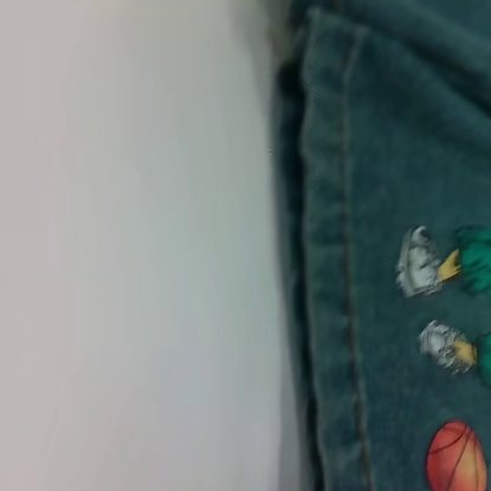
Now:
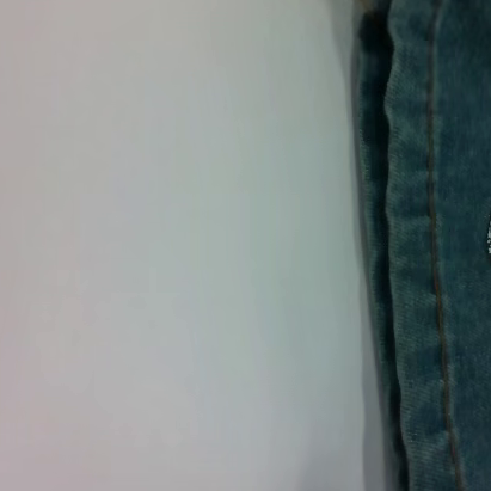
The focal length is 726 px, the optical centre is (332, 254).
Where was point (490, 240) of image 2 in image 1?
[399, 269]
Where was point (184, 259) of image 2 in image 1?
[112, 276]
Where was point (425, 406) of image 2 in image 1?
[339, 419]
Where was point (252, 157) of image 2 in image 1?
[179, 185]
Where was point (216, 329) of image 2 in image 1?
[141, 341]
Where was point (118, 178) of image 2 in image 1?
[52, 199]
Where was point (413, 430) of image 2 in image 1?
[328, 441]
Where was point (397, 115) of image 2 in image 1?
[312, 153]
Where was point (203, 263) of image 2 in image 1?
[130, 280]
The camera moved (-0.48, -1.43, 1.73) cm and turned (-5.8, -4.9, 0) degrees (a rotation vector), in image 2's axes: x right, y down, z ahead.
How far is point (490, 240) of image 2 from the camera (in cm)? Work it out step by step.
Same point in image 1: (399, 269)
Lens distortion: small
Without the rotation = (399, 269) rotated by (5.8, 4.9, 0) degrees = (463, 195)
Parallax in y = 195 - 240 = -45 px
Pixels from centre = 195 - 254 = -59 px
Depth = (focal length * move down - pixels from centre * move ahead) / parallax = (726 * (-1.43) - (-59) * 1.73) / (-45) = (-1038.18 - (-102.07)) / (-45) = -936.11 / (-45) = 20.8 cm
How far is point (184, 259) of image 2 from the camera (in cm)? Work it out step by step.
Same point in image 1: (112, 276)
Lens distortion: small
Without the rotation = (112, 276) rotated by (5.8, 4.9, 0) degrees = (178, 203)
Parallax in y = 203 - 259 = -56 px
Pixels from centre = 203 - 254 = -51 px
Depth = (focal length * move down - pixels from centre * move ahead) / parallax = (726 * (-1.43) - (-51) * 1.73) / (-56) = (-1038.18 - (-88.23)) / (-56) = -949.95 / (-56) = 17.0 cm
